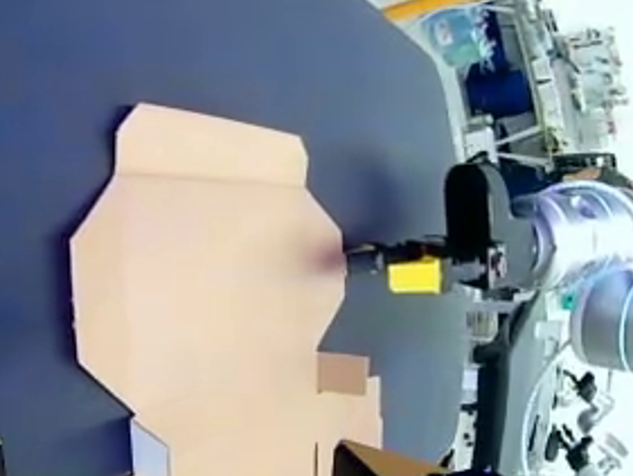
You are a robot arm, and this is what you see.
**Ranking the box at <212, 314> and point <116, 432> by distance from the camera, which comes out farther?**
The box at <212, 314>

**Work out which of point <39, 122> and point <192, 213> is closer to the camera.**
Point <39, 122>

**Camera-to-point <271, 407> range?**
13.5 inches

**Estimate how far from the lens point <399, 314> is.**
21.9 inches

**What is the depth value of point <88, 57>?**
9.2 inches

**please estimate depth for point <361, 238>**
18.8 inches

